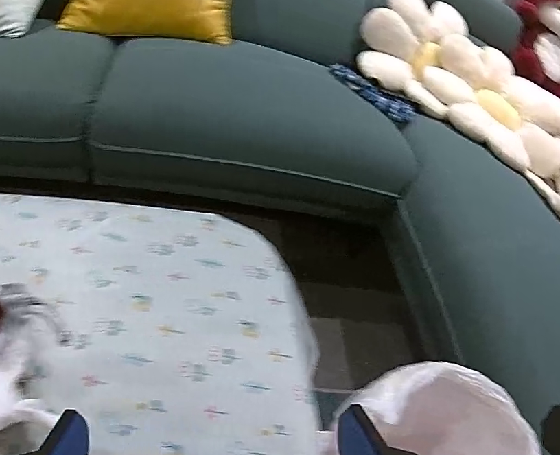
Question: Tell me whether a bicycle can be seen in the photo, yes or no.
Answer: No, there is no bicycle in the photo.

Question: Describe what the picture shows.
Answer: A dark green corner sofa with a yellow cushion and flower-shaped plush cushions stands behind a surface covered in a white cloth with small colored marks, with a whitish bag-like object at the lower right.

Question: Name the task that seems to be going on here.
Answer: Possibly tidying up a living room

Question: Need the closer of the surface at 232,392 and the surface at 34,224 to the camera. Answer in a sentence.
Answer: The surface at 232,392 is nearer the lens.

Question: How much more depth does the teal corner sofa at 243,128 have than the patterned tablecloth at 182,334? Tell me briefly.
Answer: 46.8 cm farther.

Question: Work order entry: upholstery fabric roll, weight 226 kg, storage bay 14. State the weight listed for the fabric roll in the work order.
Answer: 226 kg

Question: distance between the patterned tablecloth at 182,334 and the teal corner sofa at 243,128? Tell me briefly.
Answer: Just about 54.8 cm.

